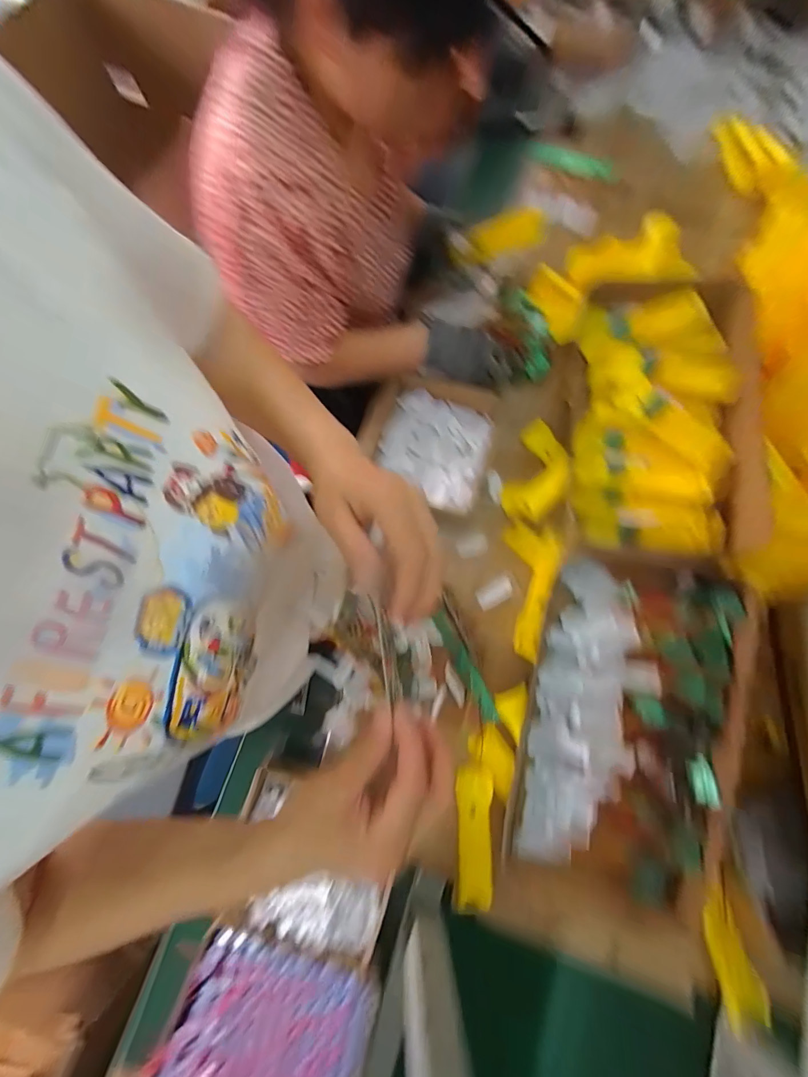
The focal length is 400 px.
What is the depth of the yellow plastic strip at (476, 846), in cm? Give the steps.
Opposite edges: (475, 762), (473, 913)
True size ≈ 21.4 cm
Size in pixels = sqrt((475 - 473)^2 + (913 - 762)^2) = 151 px
Depth = focal length * true size / size in pixels = 400 * 21.4 / 151 = 56.7 cm
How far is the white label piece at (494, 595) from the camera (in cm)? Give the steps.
Opposite edges: (478, 603), (512, 582)
True size ≈ 6.4 cm
Size in pixels = sqrt((512 - 478)^2 + (603 - 582)^2) = 40 px
Depth = focal length * true size / size in pixels = 400 * 6.4 / 40 = 64.0 cm
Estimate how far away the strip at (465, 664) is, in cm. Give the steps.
Opposite edges: (437, 610), (492, 724)
True size ≈ 19.3 cm
Size in pixels = sqrt((492 - 437)^2 + (724 - 610)^2) = 127 px
Depth = focal length * true size / size in pixels = 400 * 19.3 / 127 = 60.8 cm
